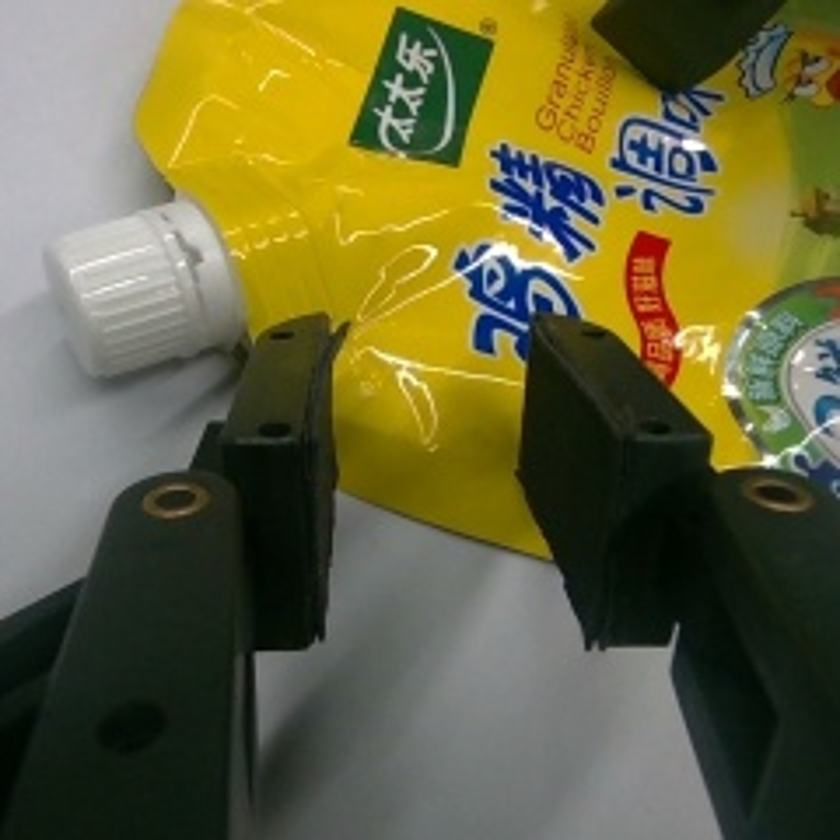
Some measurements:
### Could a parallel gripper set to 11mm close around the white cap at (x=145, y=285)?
No

